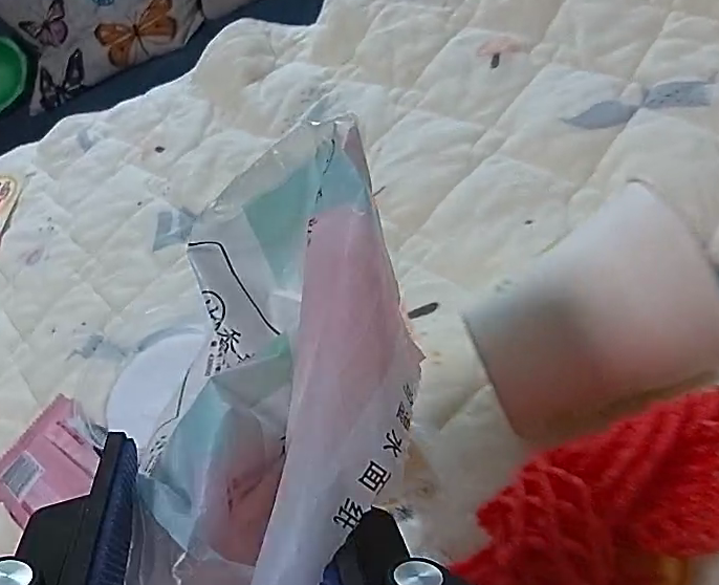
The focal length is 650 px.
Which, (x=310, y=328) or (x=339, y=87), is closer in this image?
(x=310, y=328)

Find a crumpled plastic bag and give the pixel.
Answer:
(288, 410)

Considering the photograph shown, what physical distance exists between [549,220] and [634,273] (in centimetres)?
10.7

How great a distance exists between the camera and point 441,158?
355 mm

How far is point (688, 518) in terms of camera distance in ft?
0.539

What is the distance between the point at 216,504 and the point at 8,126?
6.059 feet

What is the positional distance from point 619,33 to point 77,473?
1.283ft

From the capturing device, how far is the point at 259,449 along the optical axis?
0.356 ft

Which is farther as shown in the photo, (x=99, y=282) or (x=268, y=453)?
(x=99, y=282)

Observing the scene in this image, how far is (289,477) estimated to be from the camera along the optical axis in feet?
0.304

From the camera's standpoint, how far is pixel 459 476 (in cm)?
24.6

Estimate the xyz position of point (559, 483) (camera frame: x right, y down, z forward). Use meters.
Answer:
(0.055, 0.050, 0.163)

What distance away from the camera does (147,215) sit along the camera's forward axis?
434 mm

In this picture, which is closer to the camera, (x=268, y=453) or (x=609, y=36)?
(x=268, y=453)

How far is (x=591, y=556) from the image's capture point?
0.152m

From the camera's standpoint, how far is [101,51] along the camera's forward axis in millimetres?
1448

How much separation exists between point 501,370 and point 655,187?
14.4 centimetres

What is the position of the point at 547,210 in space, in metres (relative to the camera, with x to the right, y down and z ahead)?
(0.093, -0.039, 0.306)
